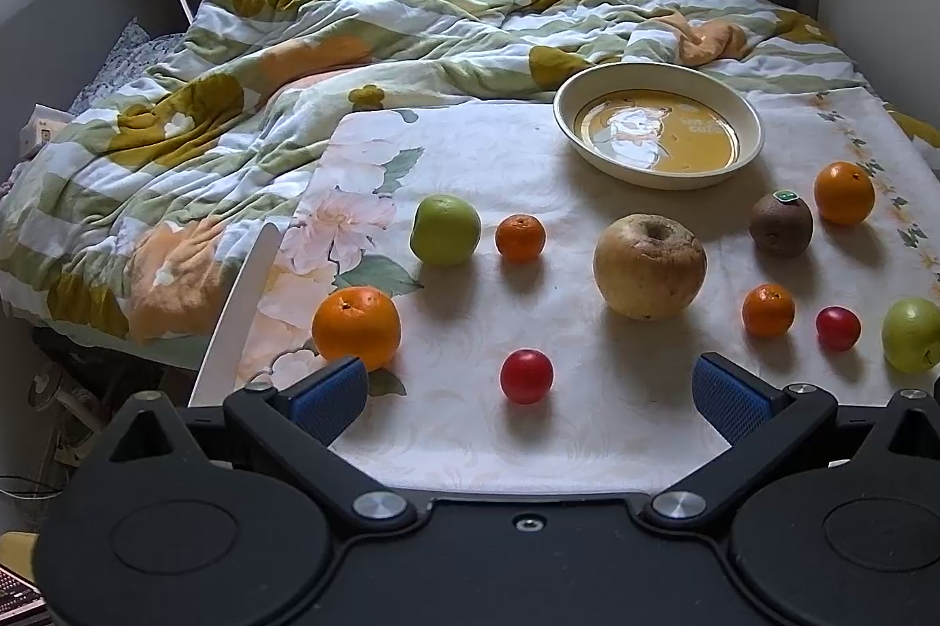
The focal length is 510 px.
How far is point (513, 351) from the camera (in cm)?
31.5
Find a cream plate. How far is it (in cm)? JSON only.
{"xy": [595, 83], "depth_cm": 49.6}
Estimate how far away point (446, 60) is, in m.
0.873
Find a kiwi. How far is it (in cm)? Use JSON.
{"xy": [780, 224], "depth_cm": 33.8}
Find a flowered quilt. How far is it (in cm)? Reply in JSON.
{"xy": [126, 233], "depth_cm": 65.5}
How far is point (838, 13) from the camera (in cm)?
116.0
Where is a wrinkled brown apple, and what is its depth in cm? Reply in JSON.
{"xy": [648, 258], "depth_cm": 28.8}
